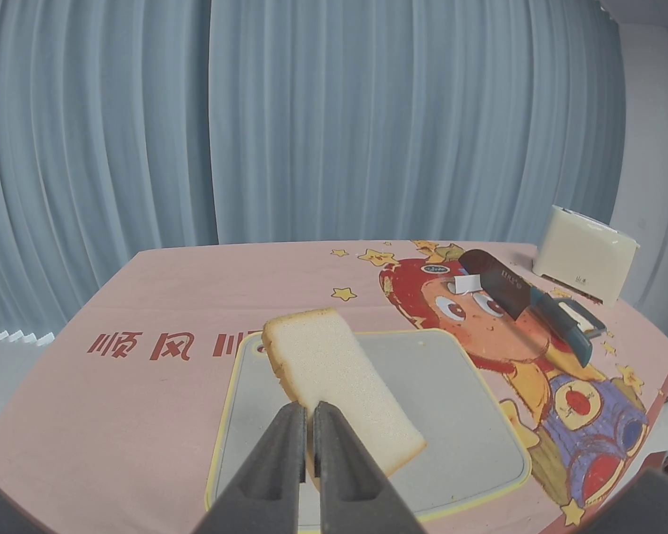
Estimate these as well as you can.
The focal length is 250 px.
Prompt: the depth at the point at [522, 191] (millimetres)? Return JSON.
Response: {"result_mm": 1243}

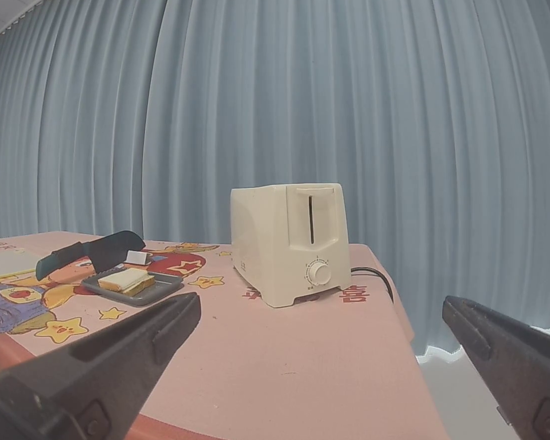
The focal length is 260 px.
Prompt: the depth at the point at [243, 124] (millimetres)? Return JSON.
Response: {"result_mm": 1224}

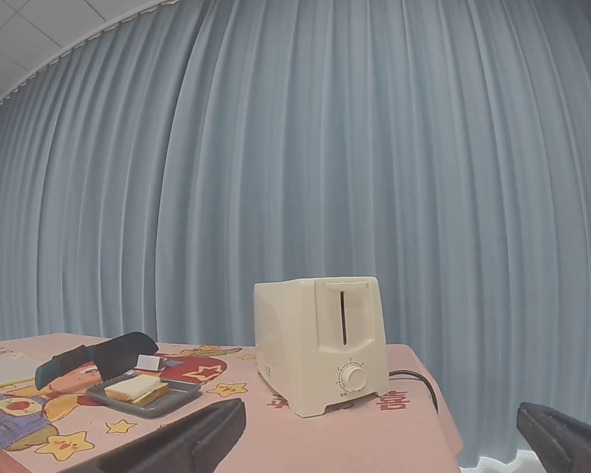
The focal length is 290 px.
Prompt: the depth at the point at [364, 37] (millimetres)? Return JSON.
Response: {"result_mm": 1342}

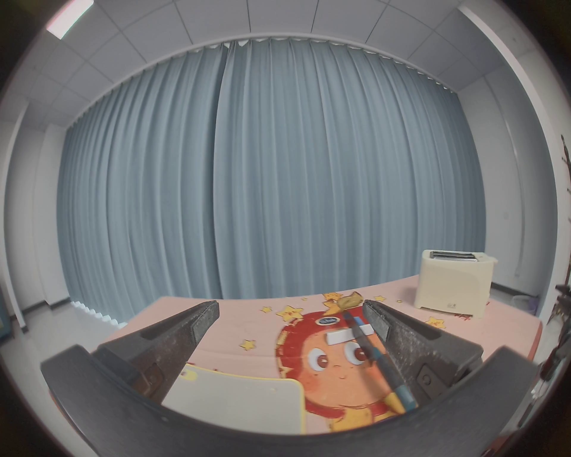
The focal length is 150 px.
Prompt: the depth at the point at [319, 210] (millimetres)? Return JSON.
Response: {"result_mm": 1028}

